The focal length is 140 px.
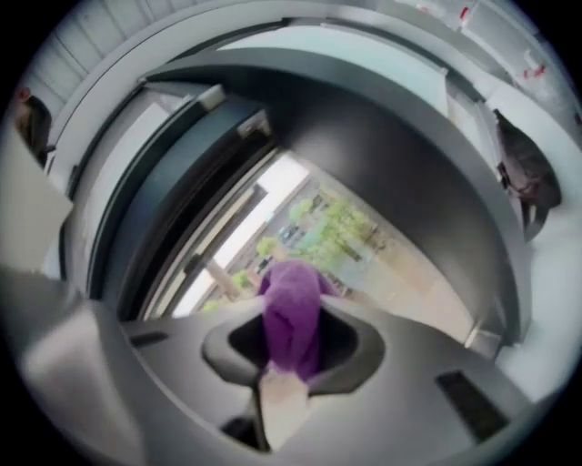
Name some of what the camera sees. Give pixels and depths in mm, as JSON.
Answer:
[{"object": "purple cloth", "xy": [291, 314], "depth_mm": 74}]

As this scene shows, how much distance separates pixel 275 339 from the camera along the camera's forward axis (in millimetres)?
72

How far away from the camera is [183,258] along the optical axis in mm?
171

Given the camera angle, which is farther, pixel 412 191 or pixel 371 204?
pixel 371 204

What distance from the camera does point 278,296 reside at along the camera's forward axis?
78mm

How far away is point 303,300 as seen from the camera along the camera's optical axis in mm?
78

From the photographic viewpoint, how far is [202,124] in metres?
0.122

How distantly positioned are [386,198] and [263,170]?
0.552 feet

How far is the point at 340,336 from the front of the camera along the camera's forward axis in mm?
65

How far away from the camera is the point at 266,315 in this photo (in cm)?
7.6

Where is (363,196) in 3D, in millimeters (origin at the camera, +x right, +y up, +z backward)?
(85, 41, -156)

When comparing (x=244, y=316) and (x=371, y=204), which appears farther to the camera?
(x=371, y=204)

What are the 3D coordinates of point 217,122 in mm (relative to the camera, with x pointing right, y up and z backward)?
(-88, 122, -122)

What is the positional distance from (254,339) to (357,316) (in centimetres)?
6.3

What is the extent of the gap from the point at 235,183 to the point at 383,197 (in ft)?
0.613

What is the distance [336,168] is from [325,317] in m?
0.151

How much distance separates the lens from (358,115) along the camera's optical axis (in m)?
0.082
